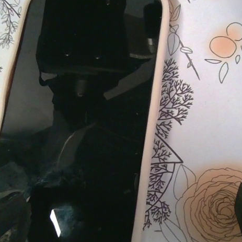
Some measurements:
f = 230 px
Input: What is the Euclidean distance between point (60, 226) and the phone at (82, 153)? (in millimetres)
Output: Looks like 34 mm.
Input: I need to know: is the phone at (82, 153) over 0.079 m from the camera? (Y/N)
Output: Y
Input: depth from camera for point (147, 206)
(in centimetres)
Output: I'd say 10.2 cm.
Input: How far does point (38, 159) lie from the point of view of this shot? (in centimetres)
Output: About 10.8 cm from the camera.
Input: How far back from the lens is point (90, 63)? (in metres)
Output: 0.110 m.
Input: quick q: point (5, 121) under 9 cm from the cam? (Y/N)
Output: N
